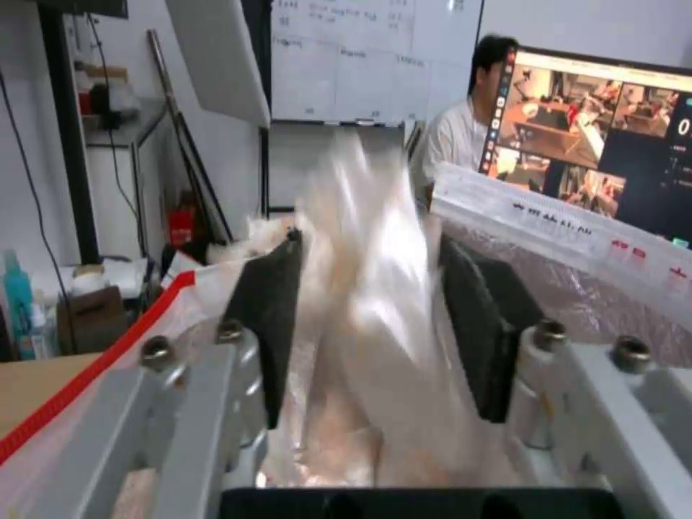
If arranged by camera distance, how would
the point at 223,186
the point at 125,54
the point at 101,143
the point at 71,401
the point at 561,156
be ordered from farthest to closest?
1. the point at 223,186
2. the point at 125,54
3. the point at 101,143
4. the point at 561,156
5. the point at 71,401

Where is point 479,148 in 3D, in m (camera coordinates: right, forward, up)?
(0.698, 1.856, 0.427)

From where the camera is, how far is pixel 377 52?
102.94 inches

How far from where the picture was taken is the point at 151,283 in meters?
1.191

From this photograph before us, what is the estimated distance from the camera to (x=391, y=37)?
2.599m

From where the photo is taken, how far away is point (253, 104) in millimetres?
1491

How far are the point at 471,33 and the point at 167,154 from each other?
236.6cm

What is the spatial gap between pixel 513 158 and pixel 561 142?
0.455 feet

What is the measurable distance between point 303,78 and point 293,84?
0.081 metres

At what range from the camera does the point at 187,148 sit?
2.444 m

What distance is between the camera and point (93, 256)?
3.702ft

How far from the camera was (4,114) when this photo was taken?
822 mm

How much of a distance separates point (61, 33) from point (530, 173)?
4.581ft

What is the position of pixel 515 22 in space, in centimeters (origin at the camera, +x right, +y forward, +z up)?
(133.3, 278.6, 139.9)

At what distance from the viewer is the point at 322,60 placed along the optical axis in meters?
2.502

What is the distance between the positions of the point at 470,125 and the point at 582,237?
1779mm

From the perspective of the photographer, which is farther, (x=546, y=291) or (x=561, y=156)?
(x=561, y=156)

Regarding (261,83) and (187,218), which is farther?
(187,218)

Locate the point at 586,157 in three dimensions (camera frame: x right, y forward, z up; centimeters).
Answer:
(72.0, 105.2, 22.3)

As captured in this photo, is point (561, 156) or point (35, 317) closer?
point (35, 317)

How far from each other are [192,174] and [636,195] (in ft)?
8.002

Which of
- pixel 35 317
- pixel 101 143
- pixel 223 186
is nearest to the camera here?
pixel 35 317

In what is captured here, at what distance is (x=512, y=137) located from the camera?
1142 millimetres
